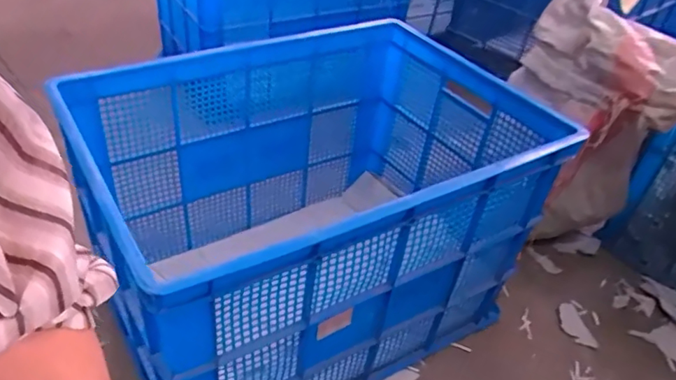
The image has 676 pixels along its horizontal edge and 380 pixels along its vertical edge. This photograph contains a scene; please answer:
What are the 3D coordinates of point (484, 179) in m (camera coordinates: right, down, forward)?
(0.222, -0.014, 0.852)

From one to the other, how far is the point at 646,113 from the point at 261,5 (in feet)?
3.627

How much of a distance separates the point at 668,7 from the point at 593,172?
4.759 ft

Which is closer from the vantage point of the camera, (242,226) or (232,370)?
(232,370)

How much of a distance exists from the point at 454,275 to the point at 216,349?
50.1cm

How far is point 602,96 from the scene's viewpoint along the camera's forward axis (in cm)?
111.9

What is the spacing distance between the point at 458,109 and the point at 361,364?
0.595 metres

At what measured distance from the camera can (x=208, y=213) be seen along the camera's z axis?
1.303 m

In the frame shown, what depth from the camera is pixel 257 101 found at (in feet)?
4.075

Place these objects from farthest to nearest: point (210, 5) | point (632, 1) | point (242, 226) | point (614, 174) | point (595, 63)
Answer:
point (632, 1), point (210, 5), point (242, 226), point (614, 174), point (595, 63)

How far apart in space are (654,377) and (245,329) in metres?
0.953

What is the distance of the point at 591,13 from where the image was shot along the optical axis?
3.775 feet

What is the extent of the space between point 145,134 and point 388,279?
586 mm

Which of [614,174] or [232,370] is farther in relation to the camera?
[614,174]

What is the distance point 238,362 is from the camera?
793mm

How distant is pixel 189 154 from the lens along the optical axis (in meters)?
1.185

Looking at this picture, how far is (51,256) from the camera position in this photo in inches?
9.63

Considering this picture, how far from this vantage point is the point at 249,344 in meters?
0.777

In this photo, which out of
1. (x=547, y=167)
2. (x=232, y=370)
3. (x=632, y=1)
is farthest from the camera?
(x=632, y=1)

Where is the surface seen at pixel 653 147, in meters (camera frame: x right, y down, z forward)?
(0.749, -0.097, 1.361)

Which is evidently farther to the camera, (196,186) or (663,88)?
(196,186)

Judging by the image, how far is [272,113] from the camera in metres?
1.278

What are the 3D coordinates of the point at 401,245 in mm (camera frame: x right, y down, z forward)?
(96, 88, 850)
